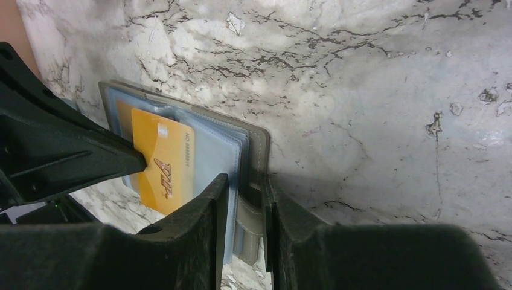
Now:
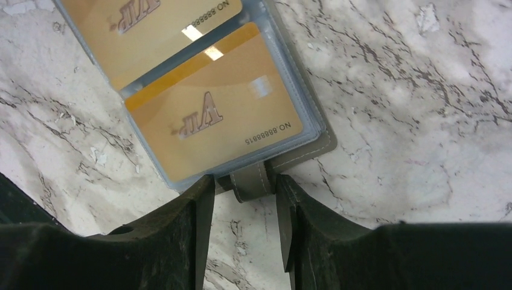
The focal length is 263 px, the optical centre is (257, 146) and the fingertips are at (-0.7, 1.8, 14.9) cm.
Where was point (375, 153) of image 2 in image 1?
[279, 141]
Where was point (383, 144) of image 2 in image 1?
[278, 130]
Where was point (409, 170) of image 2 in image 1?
[312, 142]
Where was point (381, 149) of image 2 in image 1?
[280, 135]
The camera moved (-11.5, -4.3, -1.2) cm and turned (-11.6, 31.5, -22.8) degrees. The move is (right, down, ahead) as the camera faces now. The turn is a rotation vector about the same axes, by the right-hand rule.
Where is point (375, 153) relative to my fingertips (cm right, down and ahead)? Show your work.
In image 1: (279, 141)
Lens distortion: small
Without the rotation = (279, 141) rotated by (11.6, -31.5, 22.8) degrees = (139, 62)
Shift in x = 139 - 375 = -236 px
Pixels from centre = 139 - 257 = -118 px
Depth = (focal length · move right - pixels from centre · move ahead) / shift = (263 · (-11.5) - (-118) · (-1.2)) / (-236) = (-3024.5 - 141.6) / (-236) = -3166.1 / (-236) = 13.4 cm
Right of the camera = (x - centre x) · depth / focal length = (375 - 257) · 13.4 / 263 = 6.0 cm
Down from the camera = (y - centre y) · depth / focal length = (153 - 146) · 13.4 / 263 = 0.4 cm
From the fingertips = (right, down, depth) - fingertips = (6.0, 0.4, 13.4) - (-0.7, 1.8, 14.9) = (6.7, -1.4, -1.5) cm
Between the fingers? no
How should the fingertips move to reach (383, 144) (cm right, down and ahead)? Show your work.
In image 1: (278, 130)
Lens distortion: small
Without the rotation = (278, 130) rotated by (11.6, -31.5, 22.8) degrees = (143, 49)
Shift in x = 143 - 383 = -240 px
Pixels from centre = 143 - 257 = -114 px
Depth = (focal length · move right - pixels from centre · move ahead) / shift = (263 · (-11.5) - (-114) · (-1.2)) / (-240) = (-3024.5 - 136.8) / (-240) = -3161.3 / (-240) = 13.2 cm
Right of the camera = (x - centre x) · depth / focal length = (383 - 257) · 13.2 / 263 = 6.3 cm
Down from the camera = (y - centre y) · depth / focal length = (144 - 146) · 13.2 / 263 = -0.1 cm
From the fingertips = (right, down, depth) - fingertips = (6.3, -0.1, 13.2) - (-0.7, 1.8, 14.9) = (7.0, -1.9, -1.7) cm
Between the fingers? no
